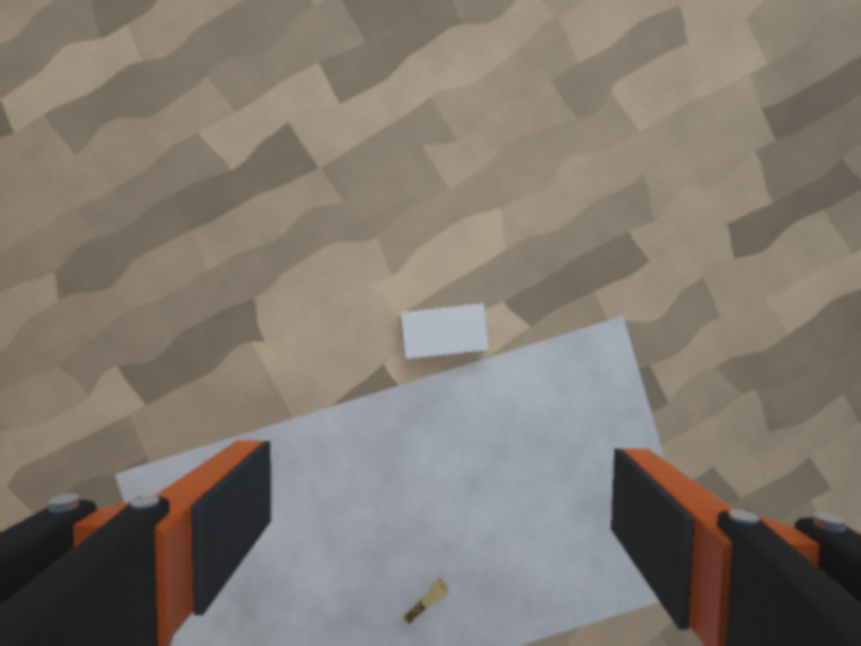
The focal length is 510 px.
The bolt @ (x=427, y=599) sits 0.39 meters from the camera.
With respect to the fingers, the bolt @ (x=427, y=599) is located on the left.
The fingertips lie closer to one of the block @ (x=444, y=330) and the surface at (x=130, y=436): the block @ (x=444, y=330).
